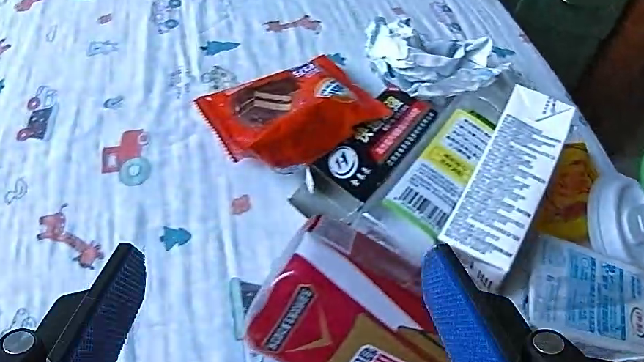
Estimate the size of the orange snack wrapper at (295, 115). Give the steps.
True size ~ 10.4 cm
Edge pixels: (221, 141), (365, 92)
Size in pixels = sqrt((365 - 221)**2 + (141 - 92)**2) = 152 px
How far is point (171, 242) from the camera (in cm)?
25.5
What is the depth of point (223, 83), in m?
0.34
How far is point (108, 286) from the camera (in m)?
0.09
